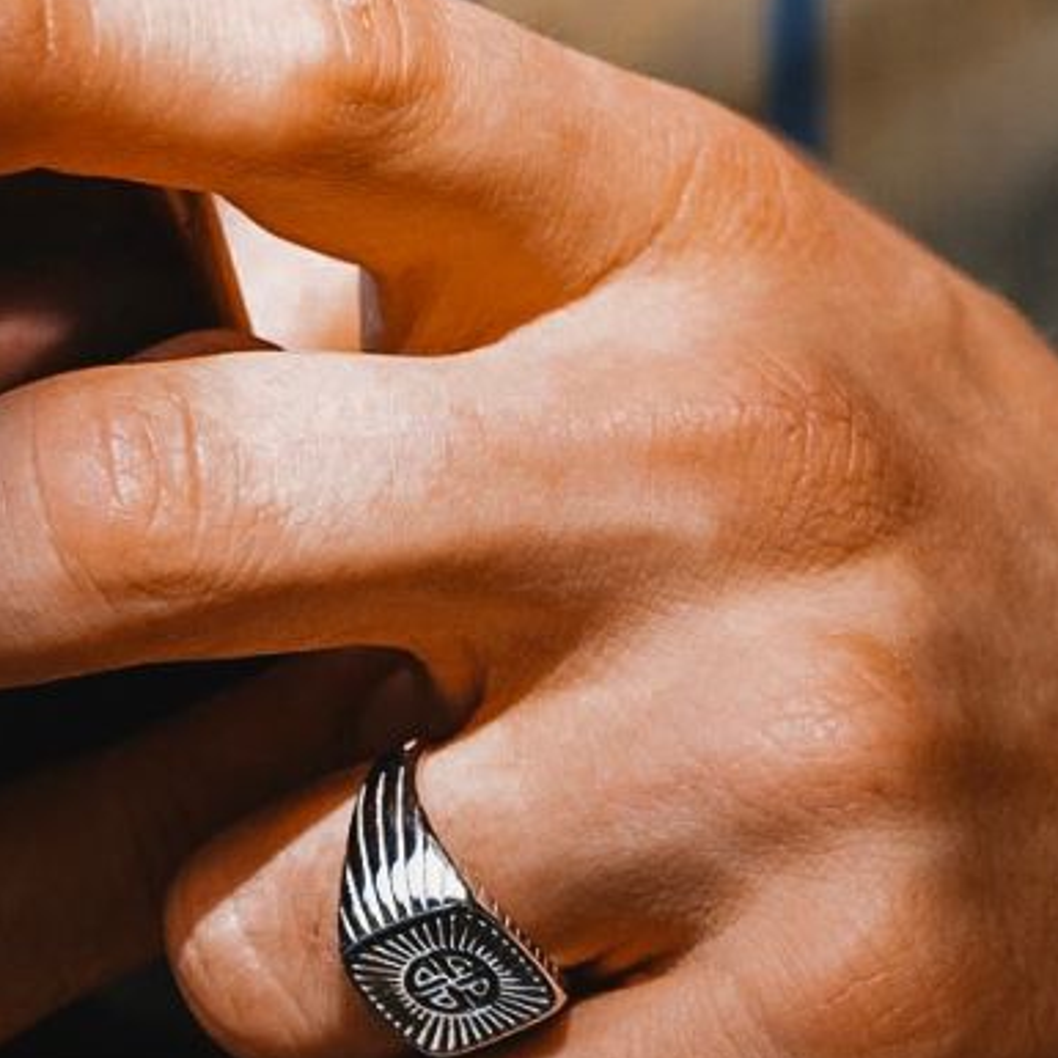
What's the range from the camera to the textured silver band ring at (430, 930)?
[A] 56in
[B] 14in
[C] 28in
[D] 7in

[B]

